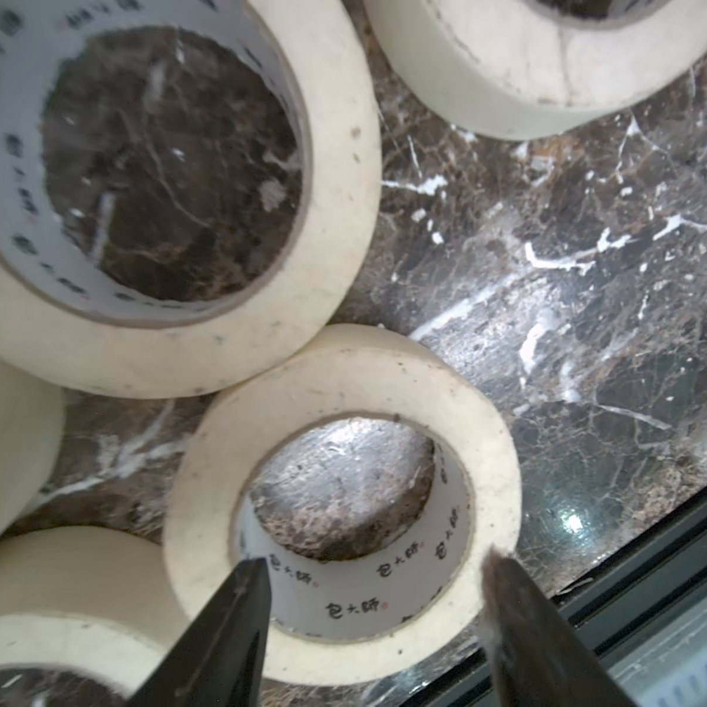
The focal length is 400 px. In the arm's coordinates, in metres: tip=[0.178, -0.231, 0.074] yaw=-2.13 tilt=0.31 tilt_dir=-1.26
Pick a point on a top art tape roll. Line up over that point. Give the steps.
Top art tape roll: at (519, 69)
Where the gripper would land: (342, 445)
Error right in the picture ≈ 0.045 m
Error up in the picture ≈ 0.115 m
Picture right, in the arm's axes = (cos(yaw), sin(yaw)) = (cos(-2.13), sin(-2.13)) = (-0.531, -0.848)
Picture up, in the arm's axes = (-sin(yaw), cos(yaw)) = (0.848, -0.531)
Move = error right * picture right + error up * picture up = 0.045 * (-0.531, -0.848) + 0.115 * (0.848, -0.531) = (0.074, -0.099) m
Target = tip + move = (0.178, -0.231) + (0.074, -0.099) = (0.252, -0.330) m
Length of the move = sqrt(0.074^2 + (-0.099)^2) = 0.124 m
Lined up already (within 0.02 m)? 0.124 >= 0.02, so no
